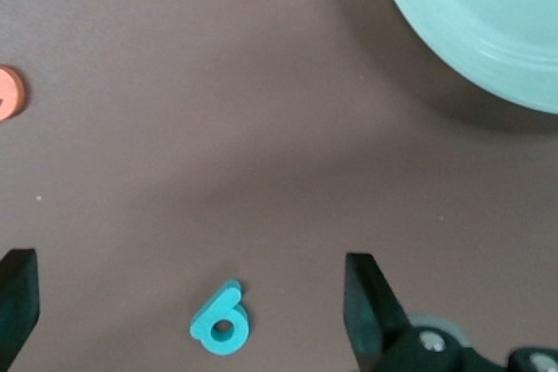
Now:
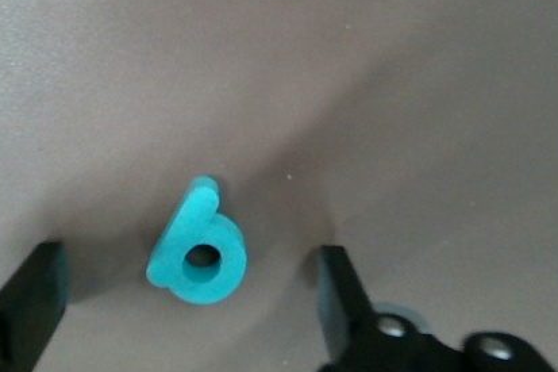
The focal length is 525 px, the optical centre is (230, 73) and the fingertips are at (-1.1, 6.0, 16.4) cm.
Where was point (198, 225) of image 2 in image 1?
[225, 308]
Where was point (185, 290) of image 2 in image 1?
[210, 344]
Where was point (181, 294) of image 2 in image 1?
[207, 346]
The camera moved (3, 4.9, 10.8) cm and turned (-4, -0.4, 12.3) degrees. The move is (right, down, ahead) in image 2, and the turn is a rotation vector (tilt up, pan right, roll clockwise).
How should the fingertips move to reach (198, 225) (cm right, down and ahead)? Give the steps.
In image 1: (225, 308)
Lens distortion: small
Corrected for the turn = (225, 308) rotated by (4, 0.4, -12.3) degrees = (274, 261)
Parallax in x = 274 - 198 = 76 px
Pixels from centre = 274 - 230 = 44 px
Depth = (focal length * move right - pixels from centre * move ahead) / parallax = (525 * 3 - 44 * 10.8) / 76 = (1575 - 475.2) / 76 = 1099.8 / 76 = 14.5 cm
Right of the camera = (x - centre x) * depth / focal length = (198 - 230) * 14.5 / 525 = -0.9 cm
Down from the camera = (y - centre y) * depth / focal length = (225 - 73) * 14.5 / 525 = 4.2 cm
From the fingertips = (right, down, depth) - fingertips = (-0.9, 4.2, 14.5) - (-1.1, 6.0, 16.4) = (0.2, -1.8, -1.9) cm
Would the fingertips close on that exact spot? no
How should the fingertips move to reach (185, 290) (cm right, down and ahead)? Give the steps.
In image 1: (210, 344)
Lens distortion: small
Corrected for the turn = (210, 344) rotated by (4, 0.4, -12.3) degrees = (267, 297)
Parallax in x = 267 - 185 = 82 px
Pixels from centre = 267 - 230 = 37 px
Depth = (focal length * move right - pixels from centre * move ahead) / parallax = (525 * 3 - 37 * 10.8) / 82 = (1575 - 399.6) / 82 = 1175.4 / 82 = 14.3 cm
Right of the camera = (x - centre x) * depth / focal length = (185 - 230) * 14.3 / 525 = -1.2 cm
Down from the camera = (y - centre y) * depth / focal length = (290 - 73) * 14.3 / 525 = 5.9 cm
From the fingertips = (right, down, depth) - fingertips = (-1.2, 5.9, 14.3) - (-1.1, 6.0, 16.4) = (-0.1, -0.1, -2.1) cm
Would the fingertips close on that exact spot? yes
